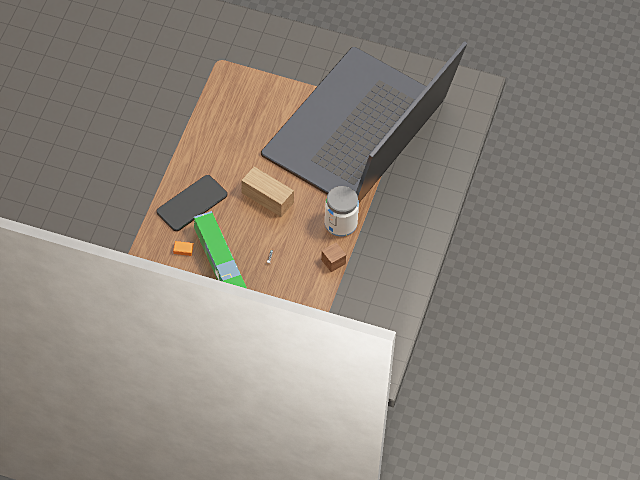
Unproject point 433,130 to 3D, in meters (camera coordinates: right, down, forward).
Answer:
(0.245, -0.236, 4.525)

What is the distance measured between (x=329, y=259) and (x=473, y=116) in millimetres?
507

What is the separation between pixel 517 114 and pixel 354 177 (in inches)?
39.69

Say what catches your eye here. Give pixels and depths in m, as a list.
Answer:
- block (183, 248): 4.329 m
- cube (333, 257): 4.299 m

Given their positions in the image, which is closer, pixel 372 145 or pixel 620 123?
pixel 372 145

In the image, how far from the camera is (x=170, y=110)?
4.537 meters

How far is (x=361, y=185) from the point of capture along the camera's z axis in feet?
14.150

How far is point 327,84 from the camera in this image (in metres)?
4.570

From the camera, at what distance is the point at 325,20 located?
17.982 feet

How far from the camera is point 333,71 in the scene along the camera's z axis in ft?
15.058

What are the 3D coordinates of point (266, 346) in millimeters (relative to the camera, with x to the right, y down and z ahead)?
(-99, 197, 3868)

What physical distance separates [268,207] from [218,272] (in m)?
0.212

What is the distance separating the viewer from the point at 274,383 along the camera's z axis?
3976mm

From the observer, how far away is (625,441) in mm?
4832

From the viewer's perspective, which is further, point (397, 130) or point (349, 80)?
point (349, 80)

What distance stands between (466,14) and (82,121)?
1376mm

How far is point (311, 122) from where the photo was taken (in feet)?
14.808
